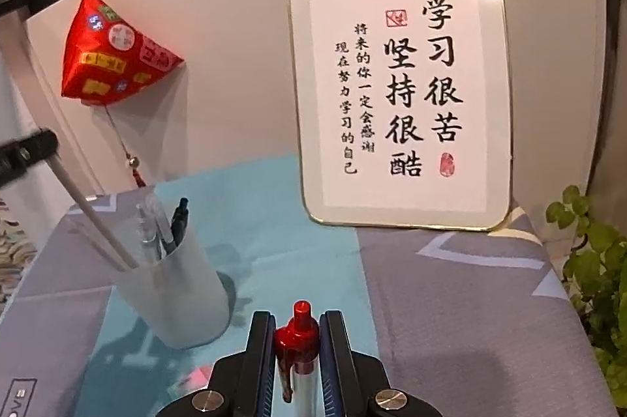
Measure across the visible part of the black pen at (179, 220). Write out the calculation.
Actual span ≈ 3.0 cm
Edge pixels: (174, 242), (185, 198)
Apparent span = √((185 − 174)² + (242 − 198)²) = 45 px
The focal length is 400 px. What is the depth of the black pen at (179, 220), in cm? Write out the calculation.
Depth = focal length × actual span ÷ apparent span = 400 × 3.0 ÷ 45 = 26.7 cm
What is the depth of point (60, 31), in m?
0.581
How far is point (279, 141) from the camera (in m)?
0.717
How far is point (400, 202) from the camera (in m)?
0.347
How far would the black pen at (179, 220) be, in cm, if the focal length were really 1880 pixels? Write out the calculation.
Depth = focal length × actual span ÷ apparent span = 1880 × 3.0 ÷ 45 = 125.3 cm
